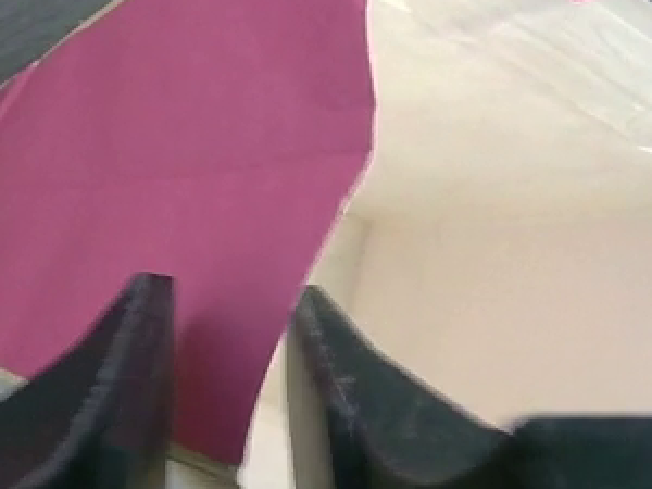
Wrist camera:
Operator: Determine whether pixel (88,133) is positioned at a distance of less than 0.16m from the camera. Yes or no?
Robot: No.
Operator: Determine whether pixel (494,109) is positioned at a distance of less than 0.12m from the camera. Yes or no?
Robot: No.
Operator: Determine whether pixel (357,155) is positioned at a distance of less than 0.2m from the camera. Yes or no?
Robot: Yes.
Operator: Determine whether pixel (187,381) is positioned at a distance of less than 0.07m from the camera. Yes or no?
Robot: No.
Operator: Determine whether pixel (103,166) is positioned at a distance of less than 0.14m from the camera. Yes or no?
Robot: No.
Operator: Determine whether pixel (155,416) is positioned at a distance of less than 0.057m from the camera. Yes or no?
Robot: No.
